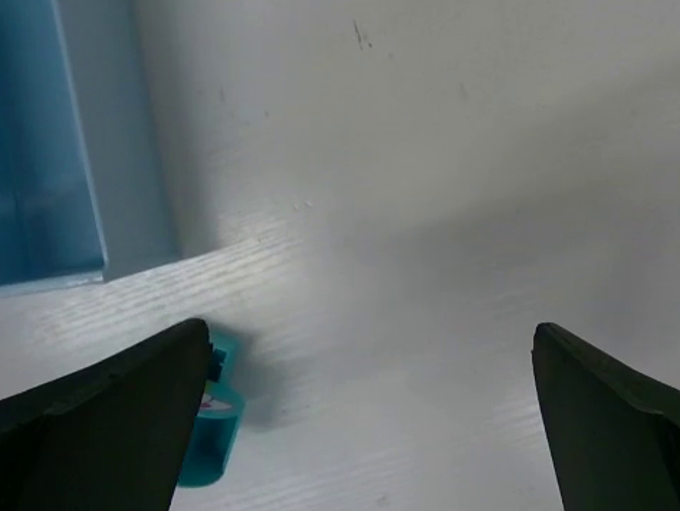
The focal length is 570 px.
* **depth of the spot at (301, 16):** 26.7cm.
* **closer to camera (the spot at (361, 141) vs the spot at (15, 287)):** The spot at (15, 287).
* **closer to viewer the spot at (240, 255) vs the spot at (115, 493):** The spot at (115, 493).
